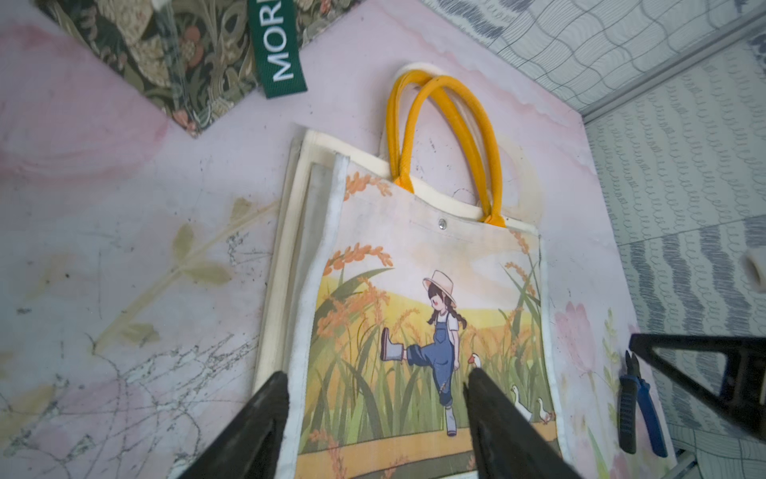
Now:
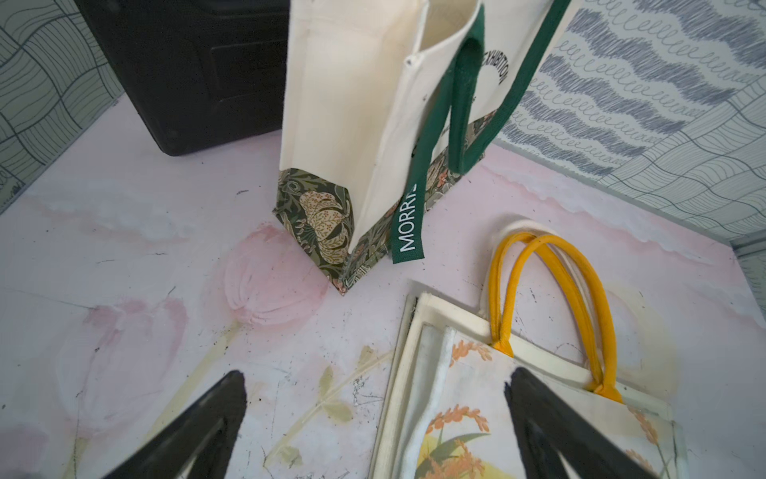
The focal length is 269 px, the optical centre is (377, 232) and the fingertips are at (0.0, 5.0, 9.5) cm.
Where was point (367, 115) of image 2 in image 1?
out of view
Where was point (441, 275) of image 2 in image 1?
[333, 121]
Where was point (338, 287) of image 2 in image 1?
[184, 124]
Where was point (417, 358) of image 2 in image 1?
[307, 200]
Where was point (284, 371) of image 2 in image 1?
[107, 236]
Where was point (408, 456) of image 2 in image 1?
[304, 300]
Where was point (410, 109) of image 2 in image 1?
out of view
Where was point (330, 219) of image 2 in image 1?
[137, 1]
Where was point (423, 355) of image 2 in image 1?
[315, 196]
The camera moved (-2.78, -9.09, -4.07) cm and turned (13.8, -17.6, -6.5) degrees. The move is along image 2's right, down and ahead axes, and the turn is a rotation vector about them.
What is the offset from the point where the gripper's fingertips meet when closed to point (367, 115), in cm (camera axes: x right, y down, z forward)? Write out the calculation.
In image 1: out of view, so can't triangulate
Depth by eye ≈ 18.1 cm
Right of the camera ≈ -0.7 cm
Down from the camera ≈ -7.3 cm
Offset = (right, down, depth) - fingertips = (-0.7, -7.3, 18.1) - (0.0, 5.0, 9.5) = (-0.7, -12.3, 8.6) cm
Between the fingers? no
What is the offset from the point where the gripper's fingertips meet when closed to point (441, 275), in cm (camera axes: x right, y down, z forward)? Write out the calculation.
In image 1: (333, 121)
Lens distortion: small, but non-square pixels can throw off triangulation
Depth by eye ≈ 34.7 cm
Right of the camera ≈ 8.1 cm
Down from the camera ≈ 5.2 cm
Offset = (right, down, depth) - fingertips = (8.1, 5.2, 34.7) - (0.0, 5.0, 9.5) = (8.1, 0.2, 25.2) cm
Between the fingers? no
